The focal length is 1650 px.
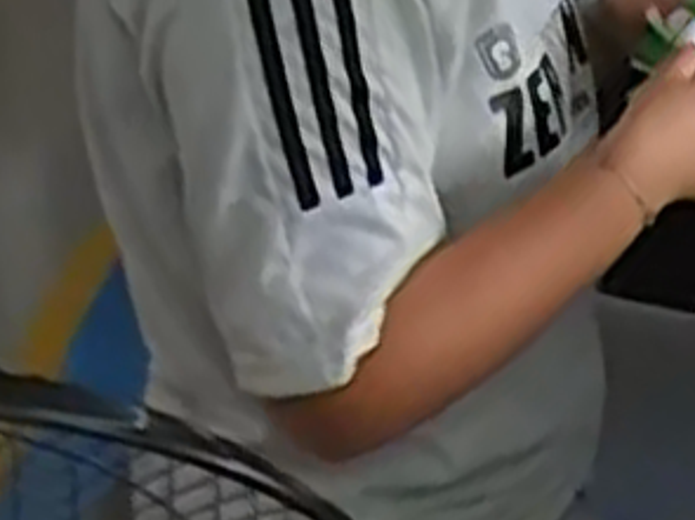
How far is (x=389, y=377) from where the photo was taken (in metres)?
0.819

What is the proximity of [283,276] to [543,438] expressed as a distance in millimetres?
249

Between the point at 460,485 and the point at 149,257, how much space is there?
21.7cm

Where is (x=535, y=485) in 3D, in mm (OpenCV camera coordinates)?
(113, 136, 989)

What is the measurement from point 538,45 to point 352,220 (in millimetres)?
212

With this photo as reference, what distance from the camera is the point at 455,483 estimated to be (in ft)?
3.088

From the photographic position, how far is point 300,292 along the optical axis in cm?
82.3

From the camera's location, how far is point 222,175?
0.845 meters

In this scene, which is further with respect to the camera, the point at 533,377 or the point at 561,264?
the point at 533,377

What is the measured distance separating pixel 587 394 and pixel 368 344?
0.248 meters

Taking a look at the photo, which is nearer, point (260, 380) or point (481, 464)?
point (260, 380)

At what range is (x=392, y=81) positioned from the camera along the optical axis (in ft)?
2.818

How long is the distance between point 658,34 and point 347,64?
0.968 ft

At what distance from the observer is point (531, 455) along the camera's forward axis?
3.241ft

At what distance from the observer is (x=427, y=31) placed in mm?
878

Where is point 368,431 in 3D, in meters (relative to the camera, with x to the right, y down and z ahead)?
(0.011, 0.086, 0.833)

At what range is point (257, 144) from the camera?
81.6cm

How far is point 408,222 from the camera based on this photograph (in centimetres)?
84.6

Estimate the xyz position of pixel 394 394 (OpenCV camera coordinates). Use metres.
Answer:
(0.024, 0.067, 0.824)

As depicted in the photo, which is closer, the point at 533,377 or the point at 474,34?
the point at 474,34

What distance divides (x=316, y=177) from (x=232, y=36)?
0.085 metres
